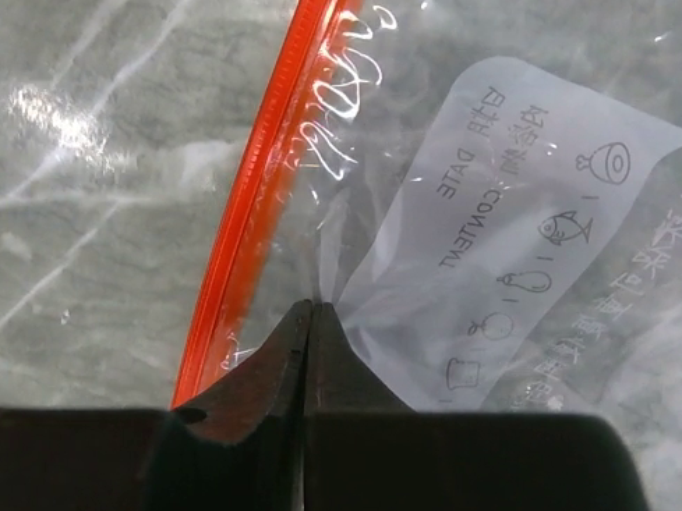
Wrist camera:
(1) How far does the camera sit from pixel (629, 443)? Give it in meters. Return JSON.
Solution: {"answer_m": 0.166}
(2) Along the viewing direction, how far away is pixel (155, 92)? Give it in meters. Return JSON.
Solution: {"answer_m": 0.132}
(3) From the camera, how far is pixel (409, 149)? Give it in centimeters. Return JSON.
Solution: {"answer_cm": 13.8}
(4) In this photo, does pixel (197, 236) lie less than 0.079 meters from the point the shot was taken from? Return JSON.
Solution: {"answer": false}
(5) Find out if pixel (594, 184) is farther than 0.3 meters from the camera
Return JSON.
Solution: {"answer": false}
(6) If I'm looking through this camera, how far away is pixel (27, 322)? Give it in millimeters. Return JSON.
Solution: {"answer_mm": 153}
